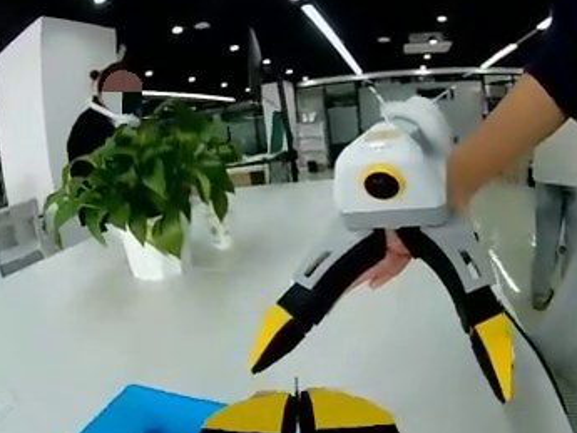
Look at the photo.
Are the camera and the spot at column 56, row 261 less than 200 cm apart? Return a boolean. True
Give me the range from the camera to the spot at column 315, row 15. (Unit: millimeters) Around 4009 mm.
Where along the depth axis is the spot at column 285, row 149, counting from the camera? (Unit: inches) Around 79.8 in.
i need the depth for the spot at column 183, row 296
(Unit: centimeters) Around 56.5 cm.
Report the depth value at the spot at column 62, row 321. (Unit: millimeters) Around 497 mm.
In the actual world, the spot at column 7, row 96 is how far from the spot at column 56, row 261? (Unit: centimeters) Around 305.9 cm.
